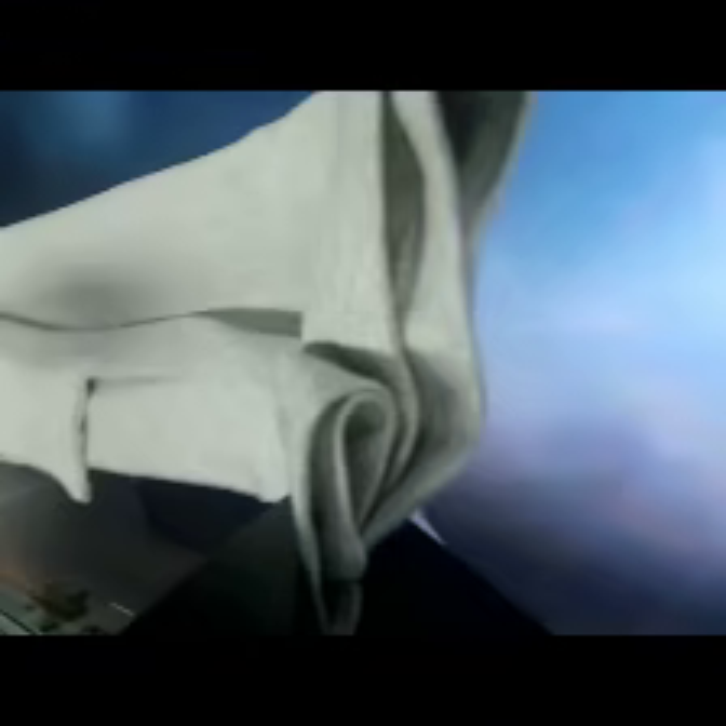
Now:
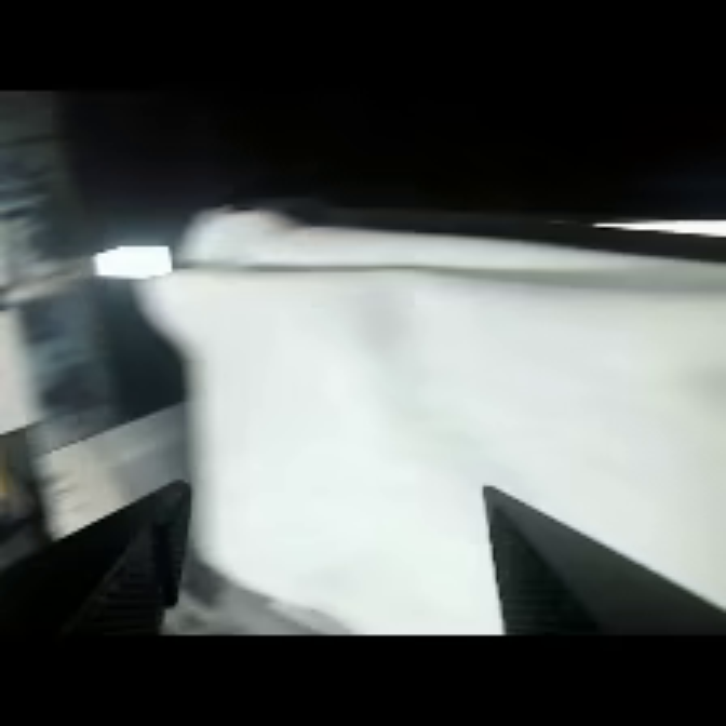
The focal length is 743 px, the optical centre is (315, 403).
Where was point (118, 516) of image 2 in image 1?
on the gripper
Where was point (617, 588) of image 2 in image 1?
on the gripper
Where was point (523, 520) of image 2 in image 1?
on the gripper
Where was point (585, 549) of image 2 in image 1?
on the gripper
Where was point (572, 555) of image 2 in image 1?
on the gripper
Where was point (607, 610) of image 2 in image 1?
on the gripper
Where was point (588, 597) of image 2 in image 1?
on the gripper
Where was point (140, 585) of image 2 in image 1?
on the gripper
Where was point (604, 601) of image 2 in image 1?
on the gripper
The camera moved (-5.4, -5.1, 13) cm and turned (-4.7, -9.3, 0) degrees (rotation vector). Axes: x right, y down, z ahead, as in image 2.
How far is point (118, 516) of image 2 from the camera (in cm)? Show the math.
Same point in image 1: it moves with the camera, so can't triangulate
Depth ≈ 14.1 cm
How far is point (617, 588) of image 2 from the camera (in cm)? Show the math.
Same point in image 1: it moves with the camera, so can't triangulate
Depth ≈ 11.4 cm
